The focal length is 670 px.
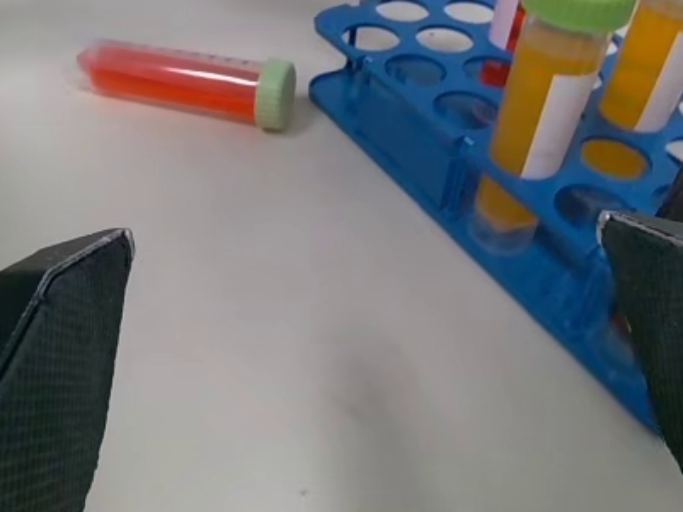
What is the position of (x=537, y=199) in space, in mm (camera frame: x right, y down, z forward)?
(68, -20, 238)

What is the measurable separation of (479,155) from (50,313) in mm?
207

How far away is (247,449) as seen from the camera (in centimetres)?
20.5

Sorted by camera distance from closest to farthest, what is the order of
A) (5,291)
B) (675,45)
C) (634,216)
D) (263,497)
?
(5,291) < (634,216) < (263,497) < (675,45)

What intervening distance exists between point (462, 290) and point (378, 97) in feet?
0.30

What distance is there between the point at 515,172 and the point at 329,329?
0.290 ft

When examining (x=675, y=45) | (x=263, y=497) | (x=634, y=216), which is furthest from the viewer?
(x=675, y=45)

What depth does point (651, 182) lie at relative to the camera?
25.1 centimetres

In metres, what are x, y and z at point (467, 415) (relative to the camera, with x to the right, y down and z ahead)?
(0.040, 0.051, 0.222)

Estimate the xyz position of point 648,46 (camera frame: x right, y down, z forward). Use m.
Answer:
(0.118, -0.081, 0.260)

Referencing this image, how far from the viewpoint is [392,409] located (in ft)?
0.72

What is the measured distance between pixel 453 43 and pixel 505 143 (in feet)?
0.45

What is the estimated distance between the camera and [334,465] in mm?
204

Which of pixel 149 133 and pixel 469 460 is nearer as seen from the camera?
pixel 469 460

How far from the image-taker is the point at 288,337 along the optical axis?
23.7cm

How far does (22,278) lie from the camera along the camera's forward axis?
72 mm

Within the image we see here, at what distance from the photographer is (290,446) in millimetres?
207

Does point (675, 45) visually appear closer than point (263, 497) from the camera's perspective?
No

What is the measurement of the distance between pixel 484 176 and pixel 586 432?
10.1 centimetres

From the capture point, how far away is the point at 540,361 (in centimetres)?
24.3

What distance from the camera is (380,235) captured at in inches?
11.10

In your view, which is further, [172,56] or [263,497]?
[172,56]

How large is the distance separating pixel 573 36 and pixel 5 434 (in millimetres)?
209
